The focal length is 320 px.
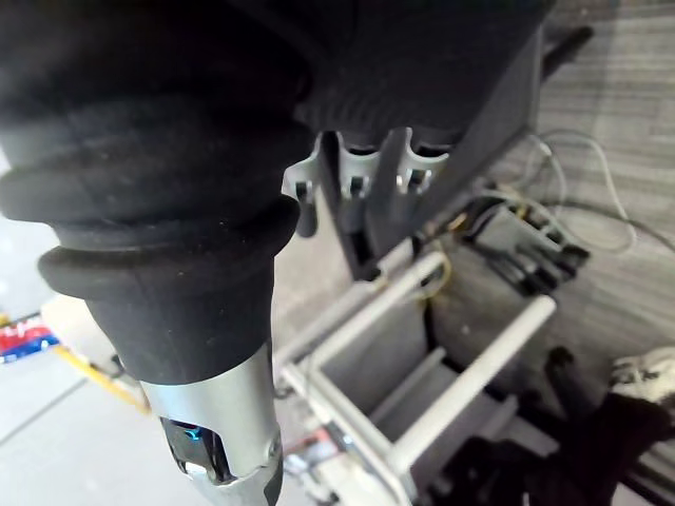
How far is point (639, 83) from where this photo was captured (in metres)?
0.505

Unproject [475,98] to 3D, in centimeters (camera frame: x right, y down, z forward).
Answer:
(3.6, -4.1, 7.8)

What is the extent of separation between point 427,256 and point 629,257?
1.821ft

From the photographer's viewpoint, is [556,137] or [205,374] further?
[556,137]

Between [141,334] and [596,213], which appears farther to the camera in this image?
[596,213]

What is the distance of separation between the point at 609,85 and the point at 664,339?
643 millimetres

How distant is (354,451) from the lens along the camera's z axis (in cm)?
86.2

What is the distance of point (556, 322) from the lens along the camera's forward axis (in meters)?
0.987

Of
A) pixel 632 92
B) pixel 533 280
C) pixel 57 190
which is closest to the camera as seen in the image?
pixel 57 190

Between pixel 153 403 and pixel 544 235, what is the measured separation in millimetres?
943

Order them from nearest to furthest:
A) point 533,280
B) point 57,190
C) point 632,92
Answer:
point 57,190 < point 632,92 < point 533,280

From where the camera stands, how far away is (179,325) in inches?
2.41

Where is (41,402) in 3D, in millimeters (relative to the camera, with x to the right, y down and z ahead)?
(-609, 288, 660)

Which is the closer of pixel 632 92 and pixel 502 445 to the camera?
pixel 632 92

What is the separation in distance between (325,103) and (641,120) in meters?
0.748

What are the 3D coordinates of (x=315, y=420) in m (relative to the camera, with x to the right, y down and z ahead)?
(-0.042, 0.474, 0.975)

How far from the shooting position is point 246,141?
5.3 centimetres

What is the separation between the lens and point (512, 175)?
0.788 metres

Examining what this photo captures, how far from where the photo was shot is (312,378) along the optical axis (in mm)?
1015

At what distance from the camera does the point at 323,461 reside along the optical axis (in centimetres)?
111.4

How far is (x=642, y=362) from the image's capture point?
2.548 feet

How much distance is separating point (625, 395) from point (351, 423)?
0.706 meters

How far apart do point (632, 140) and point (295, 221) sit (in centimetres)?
77.9
